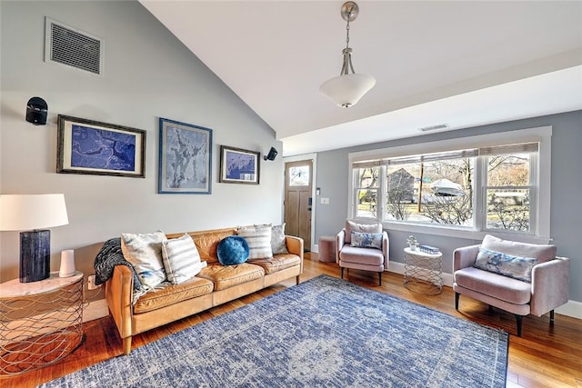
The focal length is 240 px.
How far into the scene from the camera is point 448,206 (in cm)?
357

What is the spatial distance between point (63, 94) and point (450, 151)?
4.55 metres

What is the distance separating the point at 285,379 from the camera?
163 cm

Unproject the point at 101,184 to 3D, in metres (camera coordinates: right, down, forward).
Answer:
(-1.90, -0.09, 2.40)

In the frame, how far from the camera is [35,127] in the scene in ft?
6.81

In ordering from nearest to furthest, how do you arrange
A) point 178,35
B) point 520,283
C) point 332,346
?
point 332,346, point 520,283, point 178,35

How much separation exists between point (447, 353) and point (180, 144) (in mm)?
3395

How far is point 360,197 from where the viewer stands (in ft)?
14.9

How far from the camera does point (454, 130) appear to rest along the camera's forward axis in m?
3.42

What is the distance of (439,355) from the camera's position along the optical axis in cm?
188

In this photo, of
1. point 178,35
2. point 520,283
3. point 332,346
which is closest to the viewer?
point 332,346

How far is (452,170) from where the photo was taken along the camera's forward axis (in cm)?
354

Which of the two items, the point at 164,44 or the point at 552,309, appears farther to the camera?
the point at 164,44

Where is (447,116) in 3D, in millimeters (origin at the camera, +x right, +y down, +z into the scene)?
(1895, -934, 2900)

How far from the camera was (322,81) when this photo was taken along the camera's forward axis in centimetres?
285

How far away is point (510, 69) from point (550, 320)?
8.19ft

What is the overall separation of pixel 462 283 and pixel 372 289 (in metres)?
1.02

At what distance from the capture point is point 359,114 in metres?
3.03

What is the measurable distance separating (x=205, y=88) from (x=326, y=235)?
338 centimetres

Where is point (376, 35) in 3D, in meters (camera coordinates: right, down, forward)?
(0.78, -1.45, 2.19)

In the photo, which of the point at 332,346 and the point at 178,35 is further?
the point at 178,35

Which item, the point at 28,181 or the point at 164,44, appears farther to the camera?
the point at 164,44

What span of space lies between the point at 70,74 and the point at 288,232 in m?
4.60
